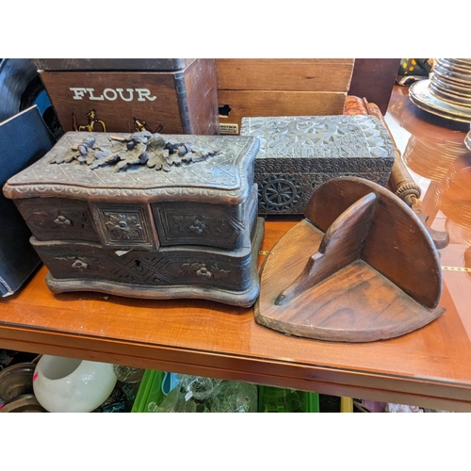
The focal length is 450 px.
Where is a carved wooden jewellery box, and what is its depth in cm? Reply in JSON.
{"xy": [314, 156], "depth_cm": 61.2}
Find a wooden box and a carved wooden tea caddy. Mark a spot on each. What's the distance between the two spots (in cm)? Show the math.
Wooden box: pixel (134, 94), depth ≈ 58.3 cm
Carved wooden tea caddy: pixel (145, 215), depth ≈ 49.9 cm
Gap across the image ≈ 16.2 cm
Depth gap = 58.3 - 49.9 = 8.4 cm
Distance = √(gap across the image² + depth gap²) = √(16.2² + 8.4²) = 18.2 cm
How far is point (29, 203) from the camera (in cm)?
51.1
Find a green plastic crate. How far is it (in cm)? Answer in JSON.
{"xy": [265, 396], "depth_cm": 74.1}
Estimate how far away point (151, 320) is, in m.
0.573
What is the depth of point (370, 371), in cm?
51.5
